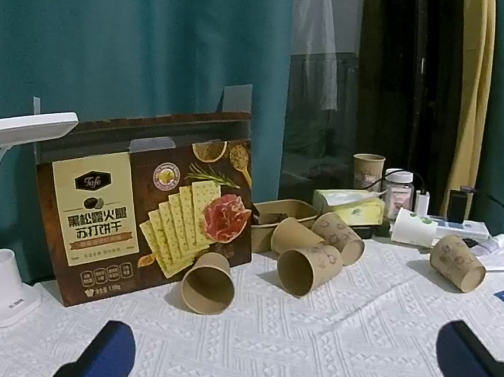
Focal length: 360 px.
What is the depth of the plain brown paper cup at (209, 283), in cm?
53.3
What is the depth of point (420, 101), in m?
1.231
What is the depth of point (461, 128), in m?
1.079
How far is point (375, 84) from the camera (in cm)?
137.2
